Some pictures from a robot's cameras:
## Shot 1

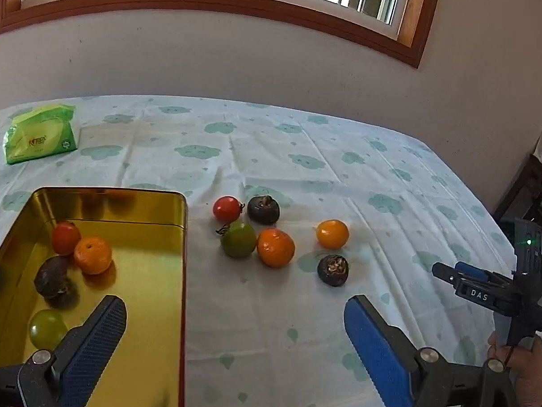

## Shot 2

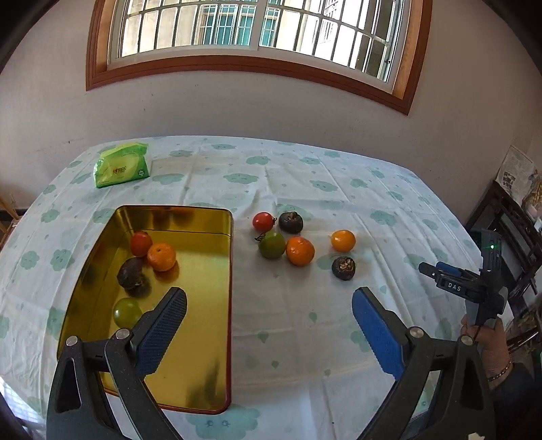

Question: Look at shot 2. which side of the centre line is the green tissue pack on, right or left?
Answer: Left.

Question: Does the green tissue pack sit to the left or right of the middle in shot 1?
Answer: Left.

